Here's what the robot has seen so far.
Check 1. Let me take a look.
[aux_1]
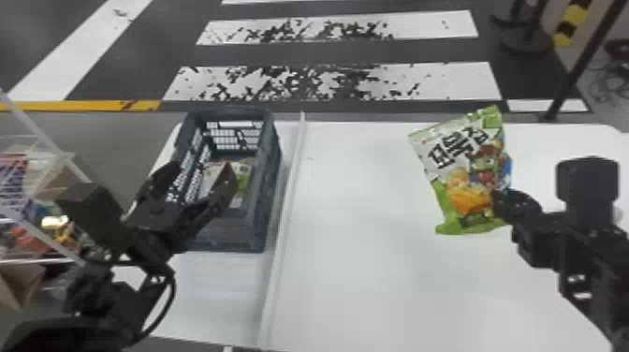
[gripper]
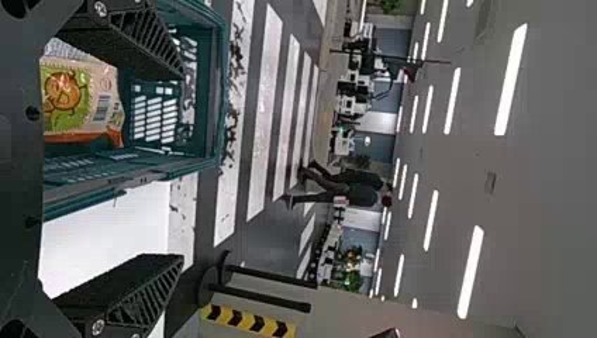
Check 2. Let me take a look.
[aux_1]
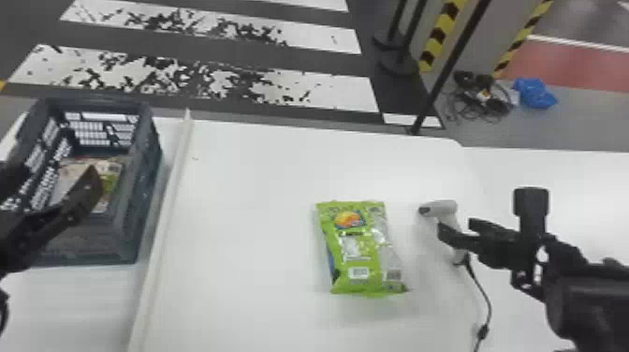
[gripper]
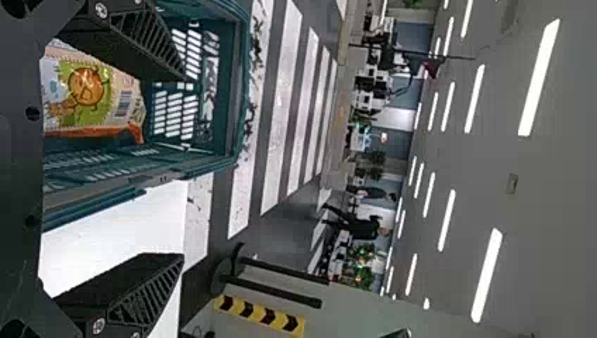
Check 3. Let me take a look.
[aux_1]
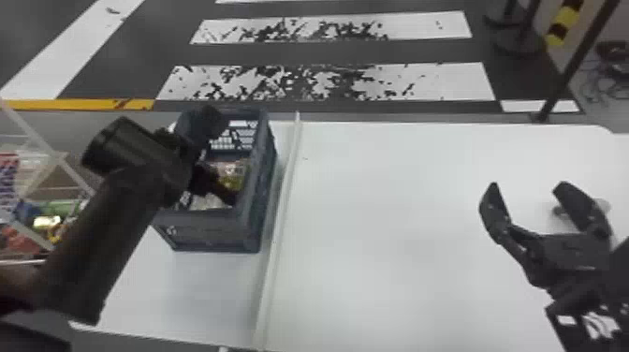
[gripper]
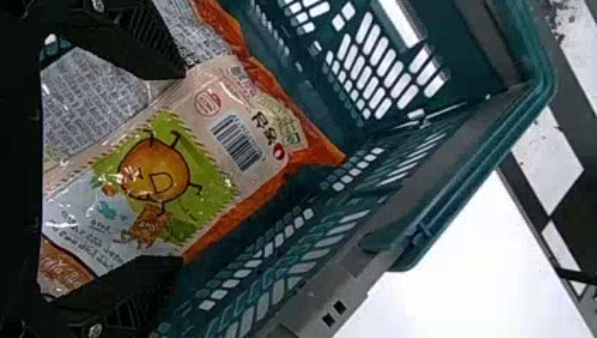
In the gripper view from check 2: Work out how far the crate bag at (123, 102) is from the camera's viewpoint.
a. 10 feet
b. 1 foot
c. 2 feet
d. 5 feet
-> b. 1 foot
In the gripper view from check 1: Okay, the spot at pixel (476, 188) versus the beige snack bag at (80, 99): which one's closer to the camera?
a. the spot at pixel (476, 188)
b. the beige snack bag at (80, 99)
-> b. the beige snack bag at (80, 99)
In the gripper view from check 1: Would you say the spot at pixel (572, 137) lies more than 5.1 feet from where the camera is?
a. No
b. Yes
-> b. Yes
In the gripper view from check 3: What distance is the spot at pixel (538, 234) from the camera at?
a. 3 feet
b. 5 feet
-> b. 5 feet
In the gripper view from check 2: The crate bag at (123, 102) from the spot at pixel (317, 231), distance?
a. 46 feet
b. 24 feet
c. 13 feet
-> b. 24 feet
